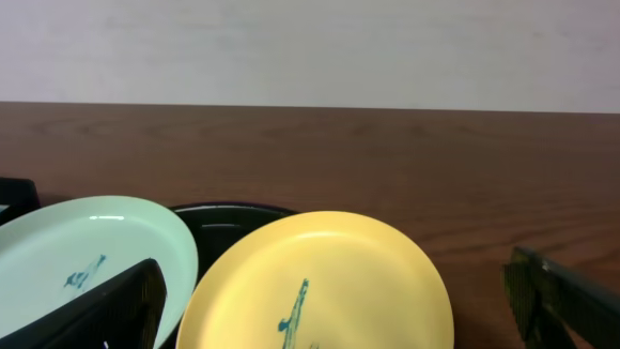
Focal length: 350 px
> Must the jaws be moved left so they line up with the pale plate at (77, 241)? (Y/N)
Y
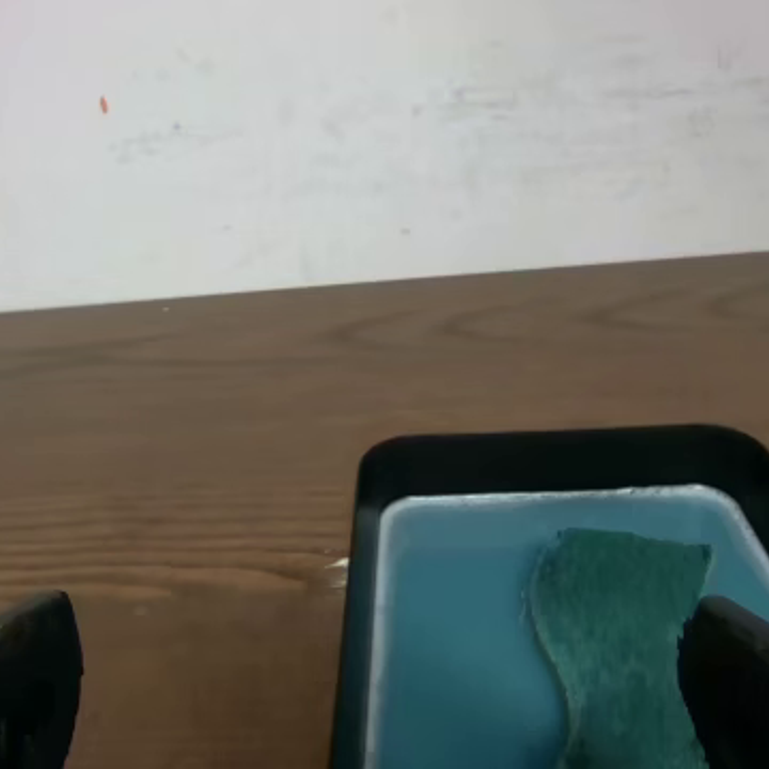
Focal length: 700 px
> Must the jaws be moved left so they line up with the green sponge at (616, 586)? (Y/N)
N
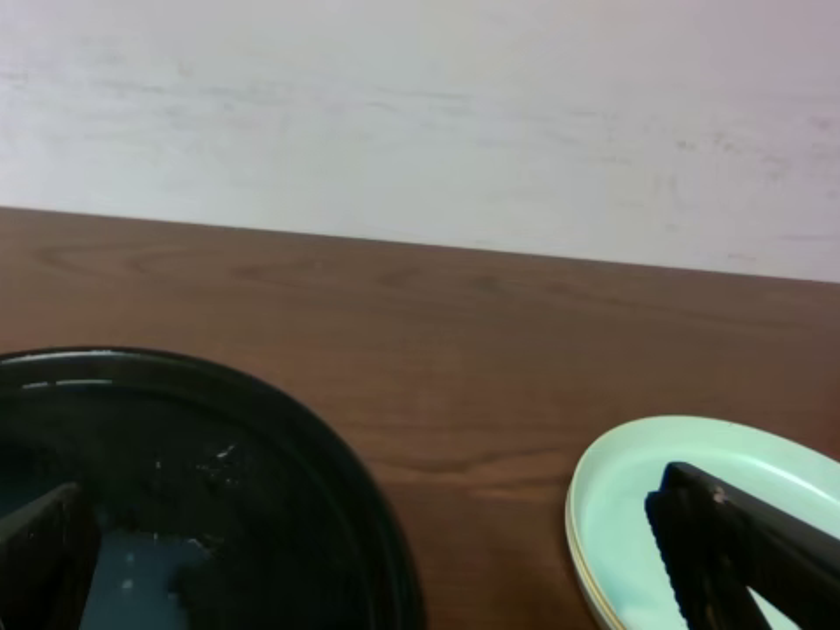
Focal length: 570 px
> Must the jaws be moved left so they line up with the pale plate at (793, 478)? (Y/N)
N
